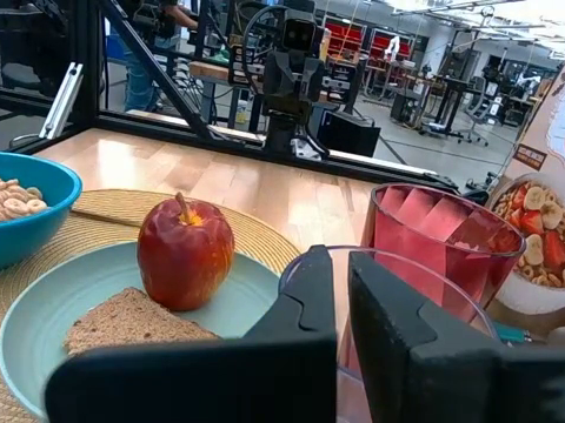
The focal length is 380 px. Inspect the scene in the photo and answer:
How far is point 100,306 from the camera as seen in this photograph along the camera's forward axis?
0.290 metres

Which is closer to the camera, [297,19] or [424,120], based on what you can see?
[297,19]

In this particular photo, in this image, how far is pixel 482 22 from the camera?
3.842m

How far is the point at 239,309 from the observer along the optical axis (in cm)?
32.6

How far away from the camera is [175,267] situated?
283mm

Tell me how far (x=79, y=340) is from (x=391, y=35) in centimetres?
445.3

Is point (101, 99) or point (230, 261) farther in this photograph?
point (101, 99)

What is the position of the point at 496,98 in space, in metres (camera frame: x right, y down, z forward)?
(2.375, -1.262, 4.058)

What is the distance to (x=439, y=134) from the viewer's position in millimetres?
4260

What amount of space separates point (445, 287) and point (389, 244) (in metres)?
0.038

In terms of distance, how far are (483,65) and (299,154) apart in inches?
163.14

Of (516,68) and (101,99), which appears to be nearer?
(101,99)

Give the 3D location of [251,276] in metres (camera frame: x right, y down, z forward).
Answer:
(-0.028, 0.060, 0.352)

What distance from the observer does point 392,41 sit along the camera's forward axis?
4.043 metres

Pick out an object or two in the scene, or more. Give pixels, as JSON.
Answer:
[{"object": "clear mug", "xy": [444, 301]}]

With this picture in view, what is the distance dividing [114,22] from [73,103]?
160mm

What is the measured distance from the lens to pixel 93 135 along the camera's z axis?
27.65 inches

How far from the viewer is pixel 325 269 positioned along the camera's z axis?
0.295 feet
